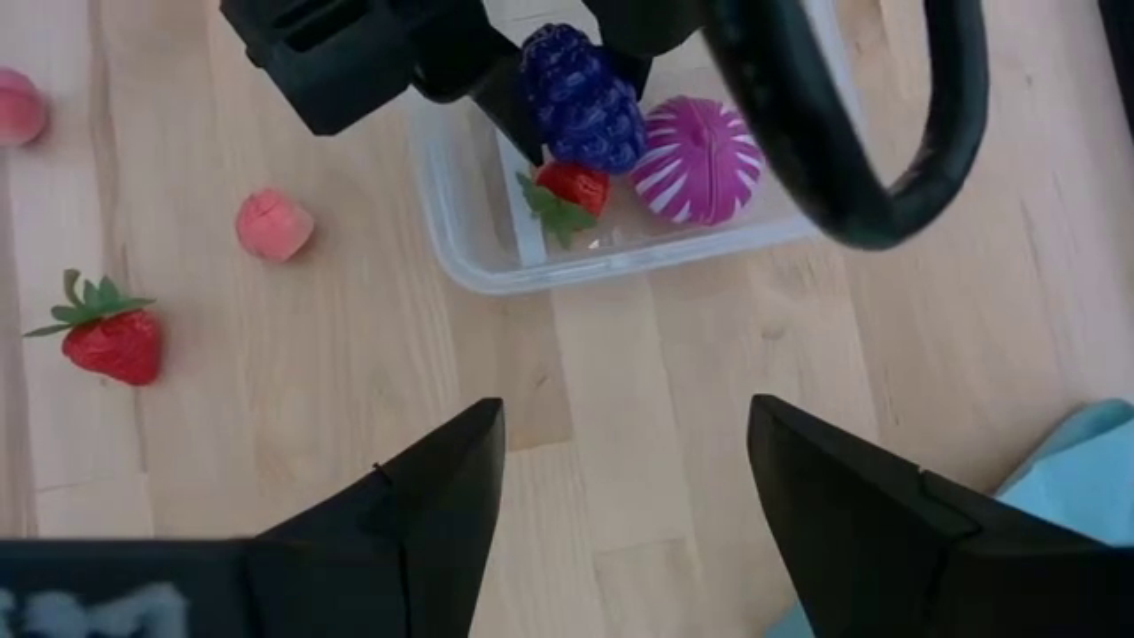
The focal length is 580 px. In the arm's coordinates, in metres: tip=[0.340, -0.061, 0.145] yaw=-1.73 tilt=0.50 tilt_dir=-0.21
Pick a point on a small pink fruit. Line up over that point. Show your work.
Small pink fruit: at (273, 220)
Going straight down, the gripper lands at: (584, 407)
Offset right in the image: about -0.132 m
Offset up in the image: about 0.078 m
Image right, in the arm's axes = (cos(yaw), sin(yaw)) = (cos(-1.73), sin(-1.73)) = (-0.159, -0.987)
Image up, in the arm's axes = (-sin(yaw), cos(yaw)) = (0.987, -0.159)
Move = offset right * image right + offset up * image up = -0.132 * (-0.159, -0.987) + 0.078 * (0.987, -0.159) = (0.098, 0.118) m
Target = tip + move = (0.340, -0.061) + (0.098, 0.118) = (0.438, 0.057) m
Distance to move = sqrt(0.098^2 + 0.118^2) = 0.153 m
Lined up before moving (within 0.02 m)? 0.153 >= 0.02, so no
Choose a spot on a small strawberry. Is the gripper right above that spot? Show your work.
Small strawberry: at (112, 342)
Going straight down, the gripper lands at: (584, 407)
Offset right in the image: about -0.193 m
Offset up in the image: about 0.027 m
Image right, in the arm's axes = (cos(yaw), sin(yaw)) = (cos(-1.73), sin(-1.73)) = (-0.159, -0.987)
Image up, in the arm's axes = (-sin(yaw), cos(yaw)) = (0.987, -0.159)
Move = offset right * image right + offset up * image up = -0.193 * (-0.159, -0.987) + 0.027 * (0.987, -0.159) = (0.057, 0.186) m
Target = tip + move = (0.340, -0.061) + (0.057, 0.186) = (0.397, 0.125) m
Distance to move = sqrt(0.057^2 + 0.186^2) = 0.195 m
Lined up (within 0.02 m)? 0.195 >= 0.02, so no
